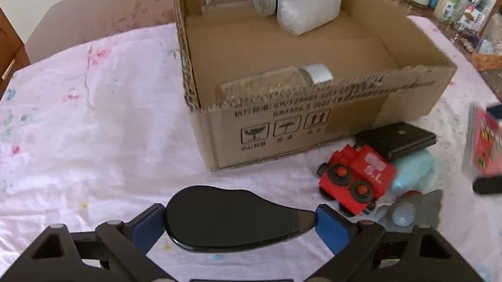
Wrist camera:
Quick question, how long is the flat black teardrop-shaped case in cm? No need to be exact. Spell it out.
eight centimetres
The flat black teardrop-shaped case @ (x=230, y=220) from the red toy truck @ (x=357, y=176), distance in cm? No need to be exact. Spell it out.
eleven centimetres
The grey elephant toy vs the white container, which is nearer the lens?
the grey elephant toy
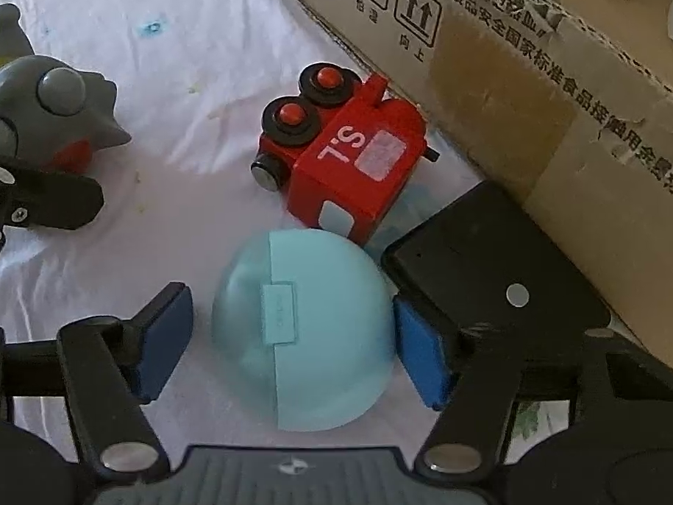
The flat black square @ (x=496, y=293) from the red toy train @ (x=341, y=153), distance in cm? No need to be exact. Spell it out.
six centimetres
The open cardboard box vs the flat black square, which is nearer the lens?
the open cardboard box
